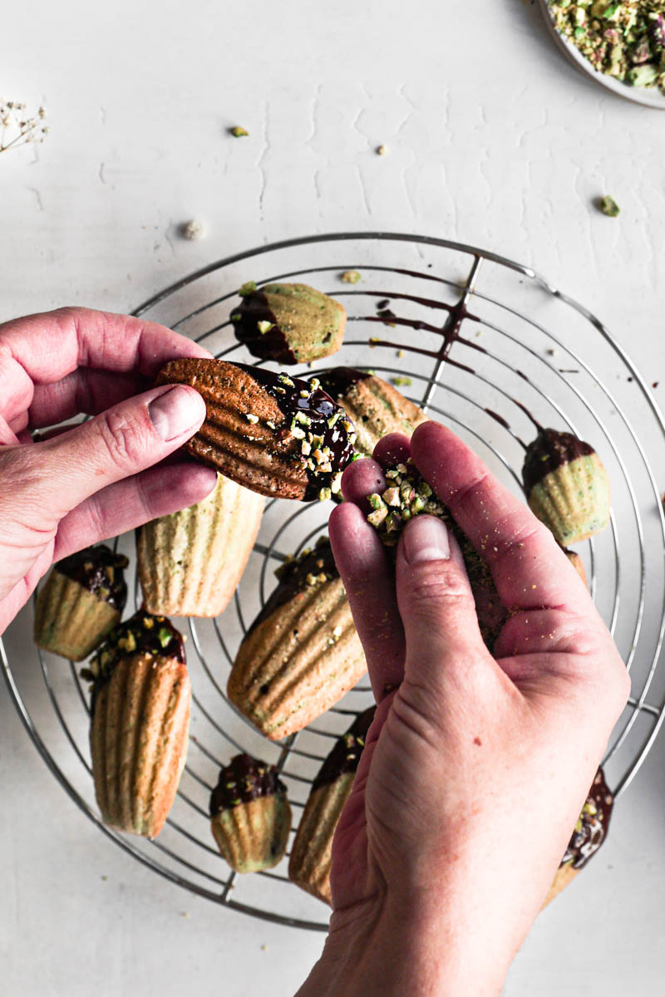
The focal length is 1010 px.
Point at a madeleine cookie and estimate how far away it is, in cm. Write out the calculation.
Position in the image: (139, 722)
Endpoints: (133, 833), (143, 610)
Apparent size = sqrt((143 - 133)**2 + (833 - 610)**2) = 223 px
True size ~ 7.7 cm
Distance = focal length * true size / apparent size = 1010 * 7.7 / 223 = 34.9 cm
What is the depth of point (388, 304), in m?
0.381
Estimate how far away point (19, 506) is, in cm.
26.7
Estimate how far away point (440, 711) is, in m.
0.237
